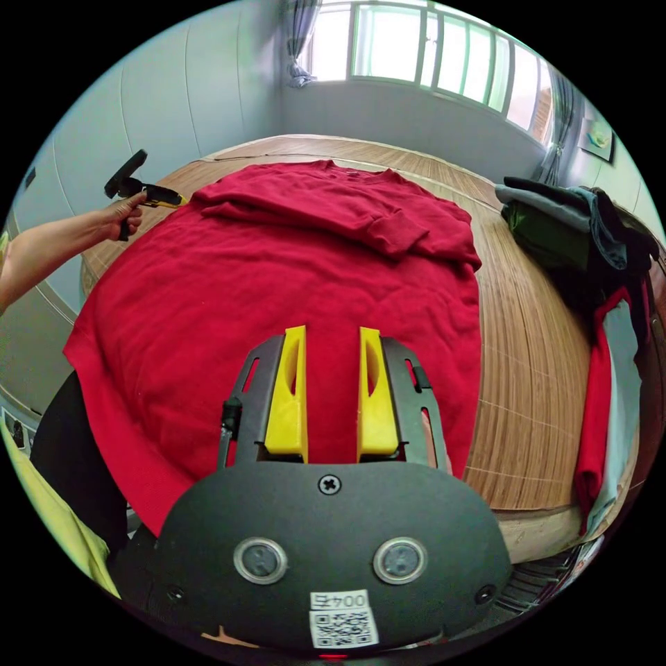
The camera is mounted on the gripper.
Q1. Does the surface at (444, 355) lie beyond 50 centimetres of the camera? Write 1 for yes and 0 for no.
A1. 0

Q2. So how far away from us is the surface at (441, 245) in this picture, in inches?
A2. 11.2 inches

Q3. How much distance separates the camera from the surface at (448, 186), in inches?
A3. 21.7 inches

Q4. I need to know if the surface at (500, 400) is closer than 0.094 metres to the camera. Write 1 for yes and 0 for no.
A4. 0

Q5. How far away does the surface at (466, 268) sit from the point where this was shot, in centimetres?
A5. 27.1 centimetres

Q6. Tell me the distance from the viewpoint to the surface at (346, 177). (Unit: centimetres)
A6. 45.5 centimetres

